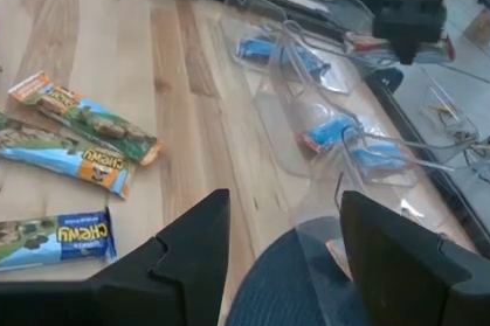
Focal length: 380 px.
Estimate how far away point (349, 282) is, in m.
0.345
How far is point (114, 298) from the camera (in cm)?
3.8
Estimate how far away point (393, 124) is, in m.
0.633
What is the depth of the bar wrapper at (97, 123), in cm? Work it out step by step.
Real size ≈ 13.7 cm
Endpoints: (22, 82), (155, 155)
Size in pixels = √((155 − 22)² + (155 − 82)²) = 152 px
Distance from the camera = focal length × real size / size in pixels = 380 × 13.7 / 152 = 34.2 cm
